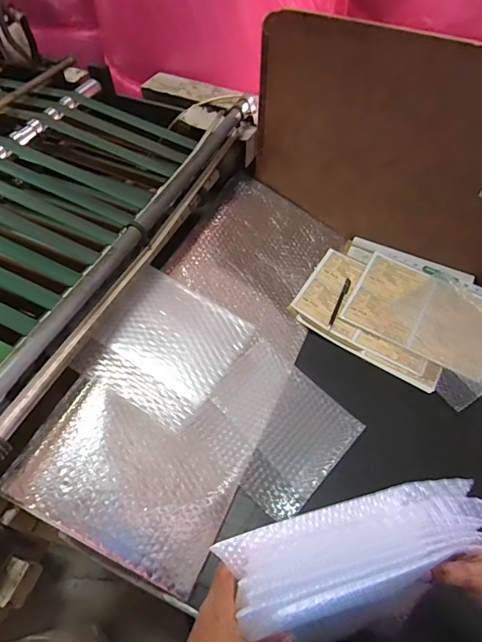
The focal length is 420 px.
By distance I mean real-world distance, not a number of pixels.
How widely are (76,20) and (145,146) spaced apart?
0.776 meters

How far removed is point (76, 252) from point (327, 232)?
57.6cm

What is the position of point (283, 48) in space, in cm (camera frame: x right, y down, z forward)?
(7.7, -50.0, 76.8)

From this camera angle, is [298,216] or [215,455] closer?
[215,455]

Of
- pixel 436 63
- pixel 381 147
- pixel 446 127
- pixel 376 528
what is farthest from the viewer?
pixel 381 147

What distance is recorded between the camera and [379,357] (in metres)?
0.836

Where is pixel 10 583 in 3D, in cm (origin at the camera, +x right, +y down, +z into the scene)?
(-48.8, 55.7, 88.7)

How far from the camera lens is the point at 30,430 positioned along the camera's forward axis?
0.634 m

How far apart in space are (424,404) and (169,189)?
0.613m

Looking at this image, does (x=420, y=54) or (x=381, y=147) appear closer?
(x=420, y=54)

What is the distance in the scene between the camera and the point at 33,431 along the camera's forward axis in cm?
63.5

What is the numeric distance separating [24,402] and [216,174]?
563 millimetres

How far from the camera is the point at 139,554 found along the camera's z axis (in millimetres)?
603

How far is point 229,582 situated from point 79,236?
600 mm

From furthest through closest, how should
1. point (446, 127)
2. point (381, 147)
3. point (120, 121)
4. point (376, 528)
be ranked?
point (120, 121), point (381, 147), point (446, 127), point (376, 528)

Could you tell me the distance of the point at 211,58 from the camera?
1.013m

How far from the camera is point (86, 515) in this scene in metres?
0.599

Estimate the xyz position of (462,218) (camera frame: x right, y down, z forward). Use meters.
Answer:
(0.448, -0.207, 0.846)

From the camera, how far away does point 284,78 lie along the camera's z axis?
0.816 m

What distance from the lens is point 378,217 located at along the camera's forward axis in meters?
0.977

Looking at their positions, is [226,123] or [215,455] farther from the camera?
[226,123]

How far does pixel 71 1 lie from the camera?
1.281 m

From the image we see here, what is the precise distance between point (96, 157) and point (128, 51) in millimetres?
414
